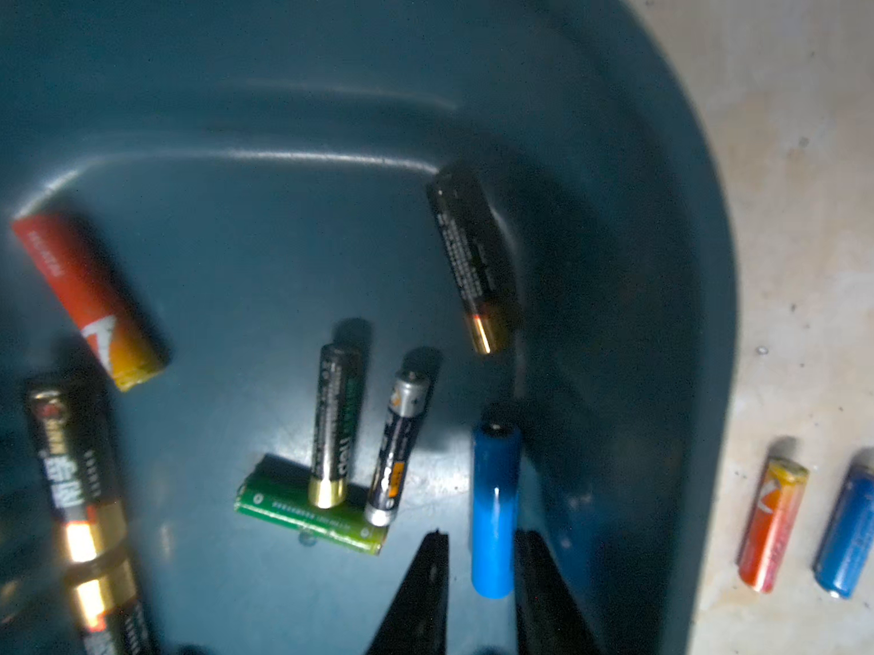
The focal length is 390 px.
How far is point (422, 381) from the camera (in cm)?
10.6
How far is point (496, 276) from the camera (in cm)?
10.6
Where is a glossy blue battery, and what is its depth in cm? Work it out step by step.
Location: (492, 504)
Edges: (472, 504), (518, 505)
Size in the image = √((518 − 472)² + (505 − 504)²) = 46 px
Real size ≈ 1.3 cm
Distance = focal length × real size / size in the image = 390 × 1.3 / 46 = 11.0 cm
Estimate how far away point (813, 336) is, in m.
0.119
